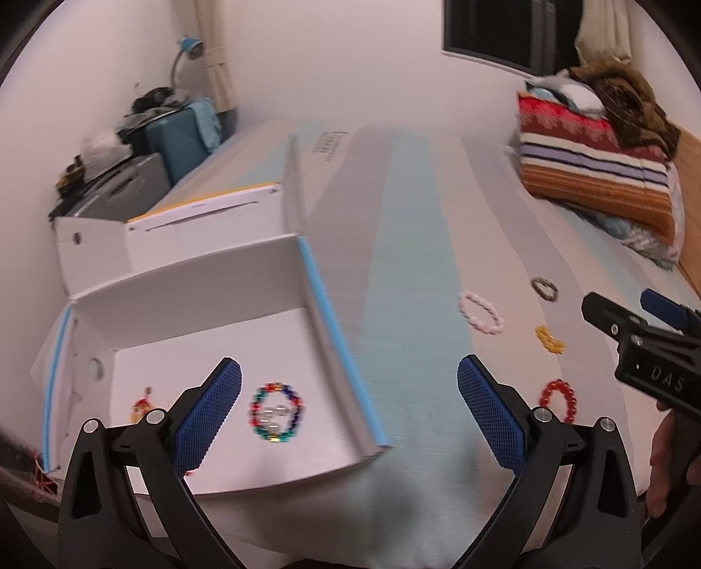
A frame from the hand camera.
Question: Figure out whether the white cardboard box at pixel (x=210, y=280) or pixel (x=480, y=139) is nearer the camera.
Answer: The white cardboard box at pixel (x=210, y=280), it seems.

